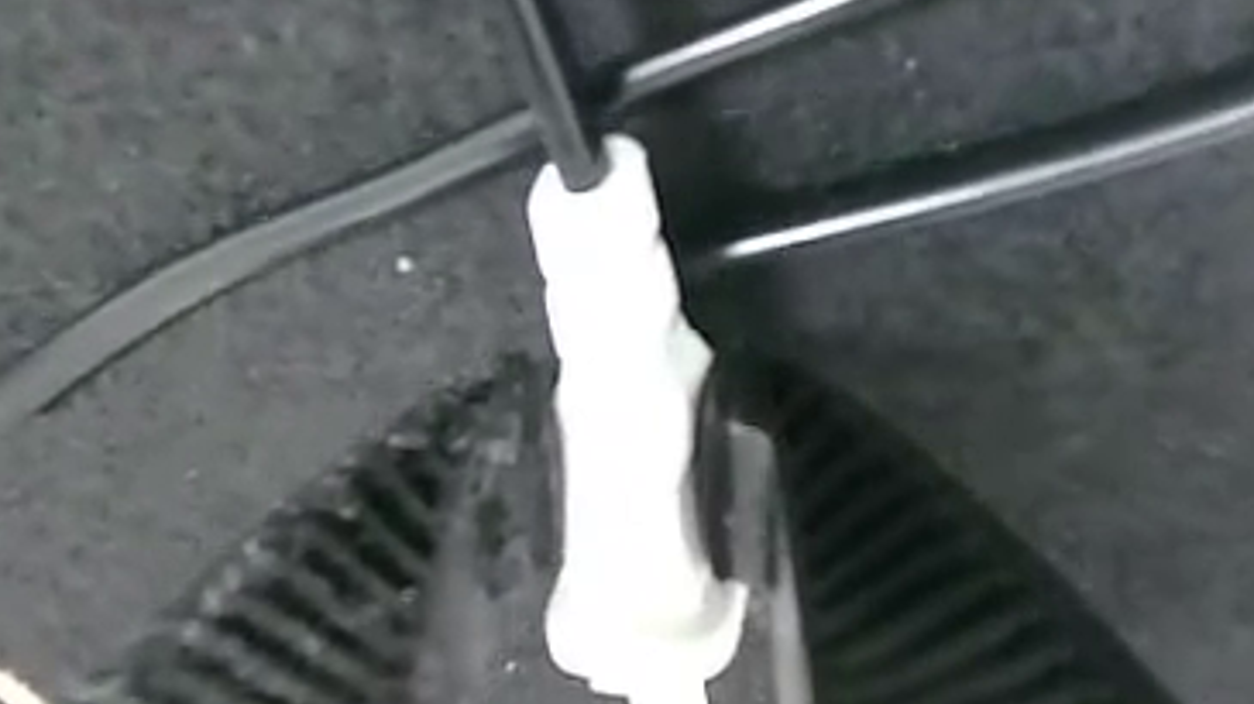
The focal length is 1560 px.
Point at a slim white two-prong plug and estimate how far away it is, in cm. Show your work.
Position in the image: (627, 444)
Edge pixels: (561, 449), (722, 442)
Apparent size = √((722 - 561)² + (449 - 442)²) = 161 px
Physical size ≈ 1.3 cm
Depth = focal length × physical size / apparent size = 1560 × 1.3 / 161 = 12.6 cm
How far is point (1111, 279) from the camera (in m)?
0.113
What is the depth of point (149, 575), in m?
0.153
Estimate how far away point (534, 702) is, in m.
0.153
